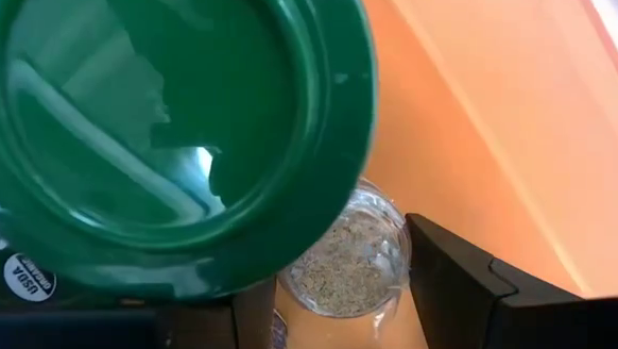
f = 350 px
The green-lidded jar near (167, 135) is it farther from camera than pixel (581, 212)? No
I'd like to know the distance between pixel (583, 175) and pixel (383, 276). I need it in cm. Straight line: 11.8 cm.
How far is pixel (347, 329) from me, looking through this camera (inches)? 6.3 in or so.
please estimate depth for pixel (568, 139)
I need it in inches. It's about 5.7 in away.
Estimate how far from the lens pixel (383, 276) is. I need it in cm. It's about 9.2 cm away.
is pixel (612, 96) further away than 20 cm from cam No
